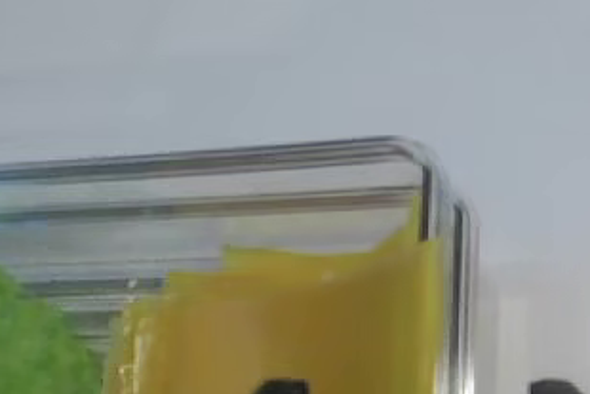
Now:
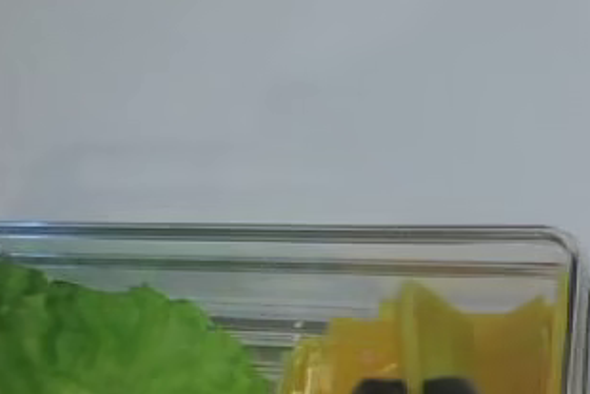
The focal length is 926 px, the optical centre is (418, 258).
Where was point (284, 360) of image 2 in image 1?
[113, 328]
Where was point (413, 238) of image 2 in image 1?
[236, 166]
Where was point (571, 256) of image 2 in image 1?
[423, 169]
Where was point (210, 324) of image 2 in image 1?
[21, 292]
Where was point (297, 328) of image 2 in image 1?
[131, 288]
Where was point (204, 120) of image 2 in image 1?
[30, 52]
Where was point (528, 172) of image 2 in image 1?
[405, 86]
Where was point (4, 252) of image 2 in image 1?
out of view
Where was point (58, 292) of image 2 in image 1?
out of view
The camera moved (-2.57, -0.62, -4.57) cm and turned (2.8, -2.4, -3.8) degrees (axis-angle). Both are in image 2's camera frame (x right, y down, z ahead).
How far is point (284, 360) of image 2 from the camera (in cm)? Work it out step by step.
Same point in image 1: (113, 328)
Lens distortion: small
Without the rotation = (113, 328) rotated by (-2.8, 2.4, 3.8) degrees = (149, 354)
Disparity in x = 149 - 284 = -135 px
Pixels from centre = 149 - 418 = -269 px
Depth = (focal length * move right - pixels from centre * move ahead) / disparity = (926 * (-2.57) - (-269) * (-4.57)) / (-135) = (-2379.82 - 1229.33) / (-135) = -3609.15 / (-135) = 26.7 cm
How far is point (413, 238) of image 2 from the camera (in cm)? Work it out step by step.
Same point in image 1: (236, 166)
Lens distortion: small
Without the rotation = (236, 166) rotated by (-2.8, 2.4, 3.8) degrees = (282, 202)
Disparity in x = 282 - 413 = -131 px
Pixels from centre = 282 - 418 = -136 px
Depth = (focal length * move right - pixels from centre * move ahead) / disparity = (926 * (-2.57) - (-136) * (-4.57)) / (-131) = (-2379.82 - 621.52) / (-131) = -3001.34 / (-131) = 22.9 cm
